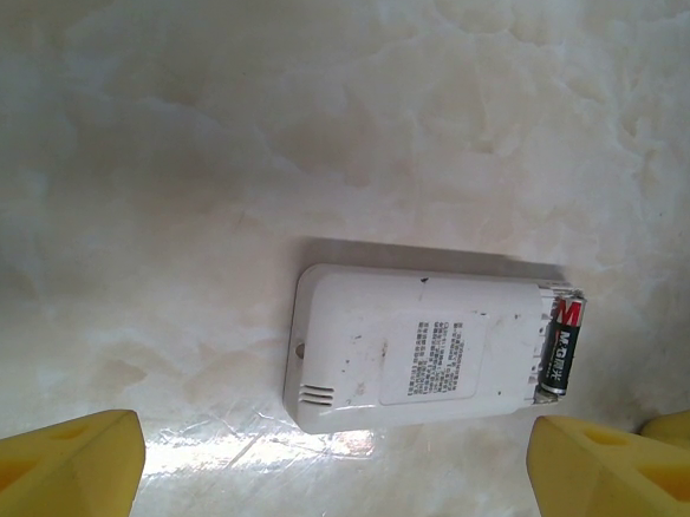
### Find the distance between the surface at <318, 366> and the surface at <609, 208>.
6.3 inches

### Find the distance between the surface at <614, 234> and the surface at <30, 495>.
9.3 inches

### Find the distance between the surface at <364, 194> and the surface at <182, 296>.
2.6 inches

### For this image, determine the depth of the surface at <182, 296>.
5.3 inches

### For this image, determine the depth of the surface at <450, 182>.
6.8 inches

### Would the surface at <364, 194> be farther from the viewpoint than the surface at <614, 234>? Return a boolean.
false

